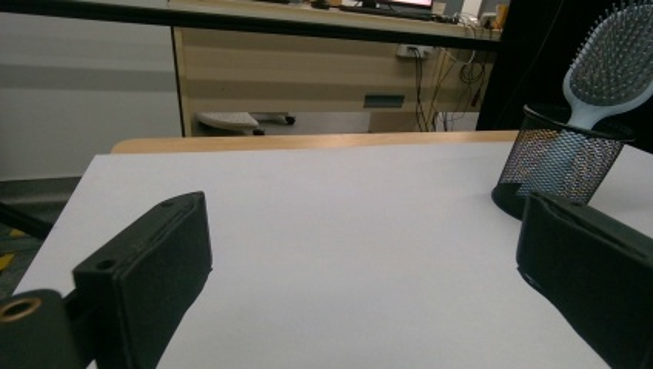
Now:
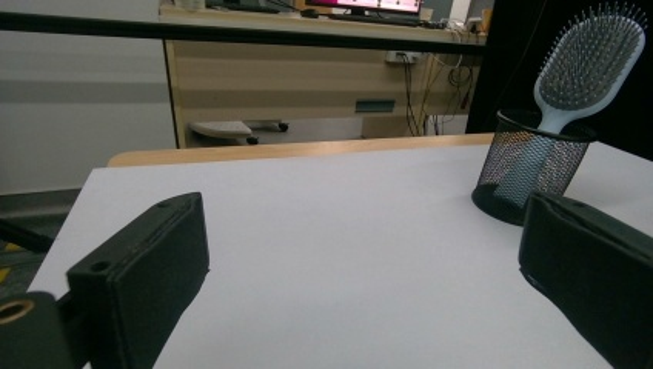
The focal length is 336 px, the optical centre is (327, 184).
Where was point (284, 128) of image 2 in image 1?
[290, 121]
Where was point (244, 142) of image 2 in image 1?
[250, 133]
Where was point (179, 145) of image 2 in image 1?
[185, 133]
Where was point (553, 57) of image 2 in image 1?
[586, 48]
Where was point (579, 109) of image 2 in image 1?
[615, 105]
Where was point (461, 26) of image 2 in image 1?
[474, 22]
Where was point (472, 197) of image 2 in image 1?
[492, 196]
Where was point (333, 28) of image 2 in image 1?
[343, 19]
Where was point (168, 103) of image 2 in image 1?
[175, 92]
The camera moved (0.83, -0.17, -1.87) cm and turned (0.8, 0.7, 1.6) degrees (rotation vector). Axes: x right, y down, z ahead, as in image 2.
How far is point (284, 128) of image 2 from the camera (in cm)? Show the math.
Same point in image 1: (290, 121)
Lens distortion: small
Without the rotation = (290, 121) rotated by (-0.8, -0.7, -1.6) degrees = (284, 127)
Parallax in y = 127 − 128 = -1 px, too small to triangulate
Estimated depth ≈ 224.4 cm
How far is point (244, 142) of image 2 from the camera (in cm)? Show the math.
Same point in image 1: (250, 133)
Lens distortion: small
Without the rotation = (250, 133) rotated by (-0.8, -0.7, -1.6) degrees = (244, 140)
Parallax in y = 140 − 142 = -2 px, too small to triangulate
Estimated depth ≈ 196.2 cm
